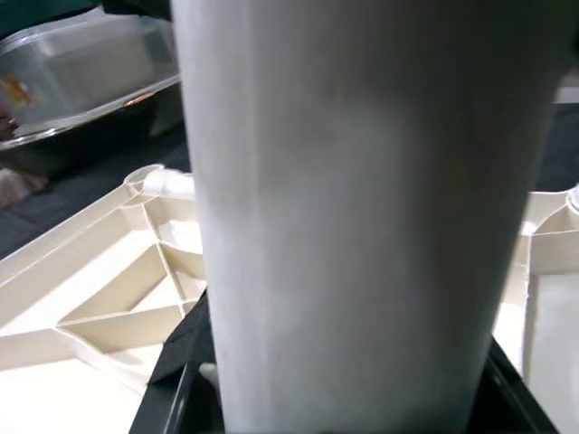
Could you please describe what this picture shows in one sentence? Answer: A large, smooth grey tube-like object fills the middle of the view, with cream-coloured ribbed plastic on either side and a clear container at the upper left, on a dark surface.
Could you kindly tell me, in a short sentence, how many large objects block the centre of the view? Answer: There is one large object blocking the centre.
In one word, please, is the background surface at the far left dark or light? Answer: Dark.
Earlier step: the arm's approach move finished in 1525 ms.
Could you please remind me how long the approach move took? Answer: 1525 ms.
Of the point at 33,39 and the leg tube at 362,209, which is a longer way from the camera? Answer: The point at 33,39 is further.
